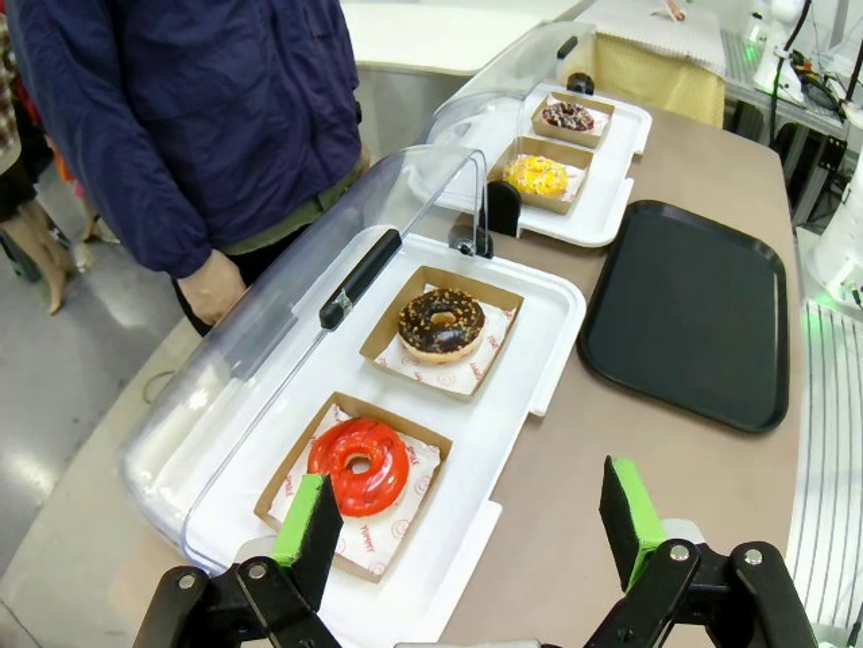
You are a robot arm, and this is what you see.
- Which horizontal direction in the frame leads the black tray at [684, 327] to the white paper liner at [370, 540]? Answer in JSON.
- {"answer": "left"}
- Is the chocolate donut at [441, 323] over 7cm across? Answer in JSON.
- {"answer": true}
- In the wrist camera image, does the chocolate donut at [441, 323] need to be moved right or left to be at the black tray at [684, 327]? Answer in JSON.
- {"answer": "right"}
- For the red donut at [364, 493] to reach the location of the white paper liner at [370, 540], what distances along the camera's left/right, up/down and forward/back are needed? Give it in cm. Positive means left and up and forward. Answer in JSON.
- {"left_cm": -0.2, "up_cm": -4.7, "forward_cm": 0.6}
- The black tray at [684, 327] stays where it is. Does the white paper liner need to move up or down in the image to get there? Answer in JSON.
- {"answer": "up"}
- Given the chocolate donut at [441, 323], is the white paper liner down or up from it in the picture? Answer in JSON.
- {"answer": "down"}
